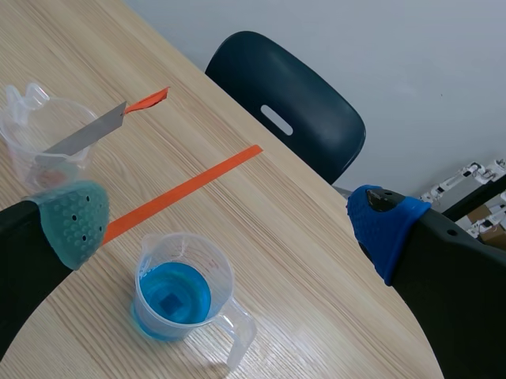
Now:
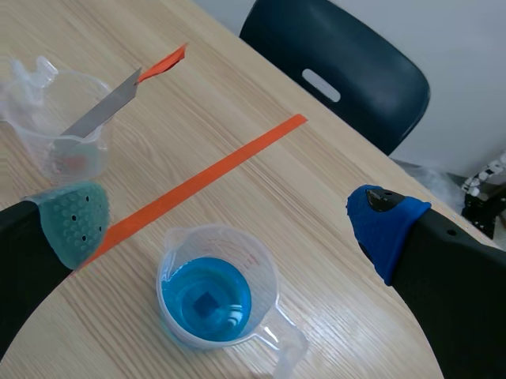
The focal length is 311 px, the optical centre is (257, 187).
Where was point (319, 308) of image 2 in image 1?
[267, 309]
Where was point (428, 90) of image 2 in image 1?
[364, 130]
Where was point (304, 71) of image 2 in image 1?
[262, 107]
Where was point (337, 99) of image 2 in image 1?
[290, 133]
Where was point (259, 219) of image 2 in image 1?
[219, 234]
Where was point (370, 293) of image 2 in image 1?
[311, 298]
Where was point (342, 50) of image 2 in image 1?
[295, 92]
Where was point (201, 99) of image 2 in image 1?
[170, 127]
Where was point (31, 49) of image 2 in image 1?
[13, 72]
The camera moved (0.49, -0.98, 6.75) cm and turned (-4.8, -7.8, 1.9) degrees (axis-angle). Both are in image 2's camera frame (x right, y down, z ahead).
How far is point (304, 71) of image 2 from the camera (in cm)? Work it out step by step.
Same point in image 1: (262, 107)
Lens distortion: small
With the camera's turn undone = (262, 107) rotated by (4.8, 7.8, -1.9) degrees = (302, 77)
Parallax in y = 77 - 71 = 6 px, too small to triangulate
Depth by eye ≈ 72.8 cm
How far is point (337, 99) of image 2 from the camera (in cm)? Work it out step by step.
Same point in image 1: (290, 133)
Lens distortion: small
With the camera's turn undone = (290, 133) rotated by (4.8, 7.8, -1.9) degrees = (332, 102)
Parallax in x = 332 - 337 = -5 px, too small to triangulate
Depth by eye ≈ 71.5 cm
